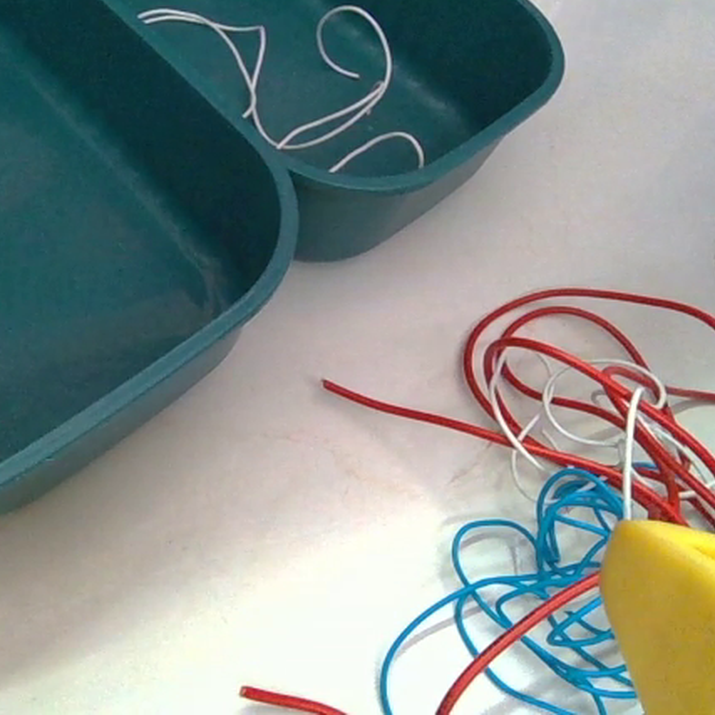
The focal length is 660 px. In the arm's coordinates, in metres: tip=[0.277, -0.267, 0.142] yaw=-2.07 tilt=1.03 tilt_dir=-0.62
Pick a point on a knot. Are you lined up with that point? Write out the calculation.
Knot: pixel (578, 466)
Going straight down, the gripper lands at: (192, 650)
Offset right in the picture ≈ 0.138 m
Offset up in the picture ≈ 0.060 m
Picture right, in the arm's axes = (cos(yaw), sin(yaw)) = (cos(-2.07), sin(-2.07)) = (-0.479, -0.878)
Picture up, in the arm's axes = (-sin(yaw), cos(yaw)) = (0.878, -0.479)
Move = offset right × picture right + offset up × picture up = 0.138 × (-0.479, -0.878) + 0.060 × (0.878, -0.479) = (-0.013, -0.150) m
Goal = tip + move = (0.277, -0.267) + (-0.013, -0.150) = (0.264, -0.417) m
Distance to move = √((-0.013)² + (-0.150)²) = 0.151 m
Lined up (within 0.02 m)? 0.151 ≥ 0.02, so no
